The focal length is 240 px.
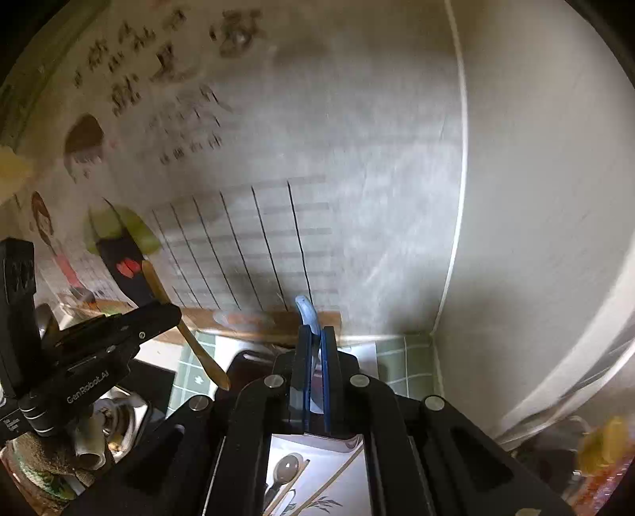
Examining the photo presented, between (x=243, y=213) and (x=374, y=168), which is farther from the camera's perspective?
(x=243, y=213)

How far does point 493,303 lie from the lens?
0.548 ft

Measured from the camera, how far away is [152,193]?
0.860 ft

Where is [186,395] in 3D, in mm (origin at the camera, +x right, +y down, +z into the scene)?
(-237, 229, 357)

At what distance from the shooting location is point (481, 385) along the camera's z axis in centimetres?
17.1

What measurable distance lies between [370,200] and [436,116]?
112mm

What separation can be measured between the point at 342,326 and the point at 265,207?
0.686 feet

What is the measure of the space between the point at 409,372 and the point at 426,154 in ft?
0.94

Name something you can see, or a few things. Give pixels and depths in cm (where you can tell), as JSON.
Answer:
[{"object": "light blue plastic spoon", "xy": [306, 312]}, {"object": "white tray", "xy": [318, 476], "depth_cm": 24.9}, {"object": "green-tiled bench", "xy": [413, 357], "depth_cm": 32.6}]

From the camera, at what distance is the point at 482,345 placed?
0.599 feet

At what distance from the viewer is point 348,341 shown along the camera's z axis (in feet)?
1.23

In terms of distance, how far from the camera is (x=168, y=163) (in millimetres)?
234

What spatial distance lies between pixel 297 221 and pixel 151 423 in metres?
0.45

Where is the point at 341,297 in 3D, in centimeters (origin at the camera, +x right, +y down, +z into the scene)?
(3.4, 3.7, 32.8)

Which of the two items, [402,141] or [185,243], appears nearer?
[402,141]

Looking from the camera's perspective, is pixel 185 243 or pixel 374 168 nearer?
pixel 374 168

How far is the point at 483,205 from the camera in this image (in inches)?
6.91

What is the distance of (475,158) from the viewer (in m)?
0.17
